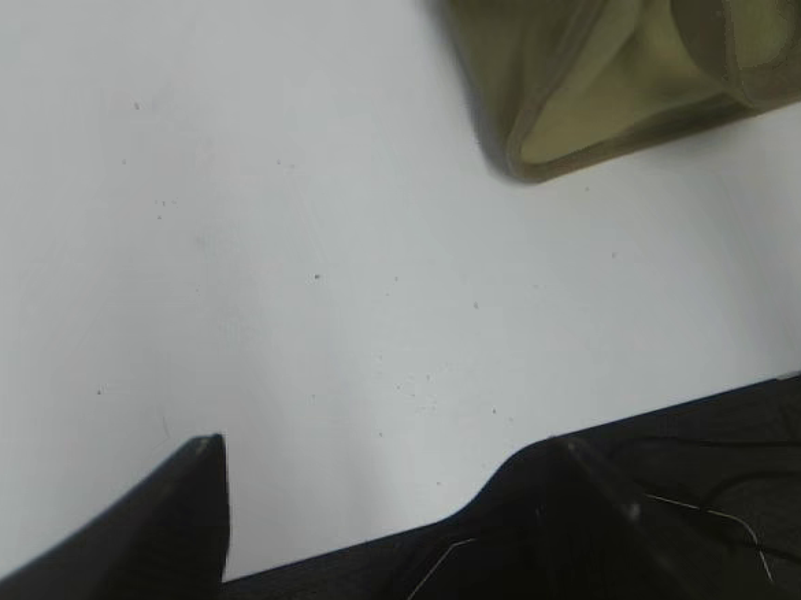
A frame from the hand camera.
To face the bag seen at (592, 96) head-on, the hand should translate 0.102 m right and 0.050 m up.
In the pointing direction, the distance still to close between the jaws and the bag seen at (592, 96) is 0.238 m.
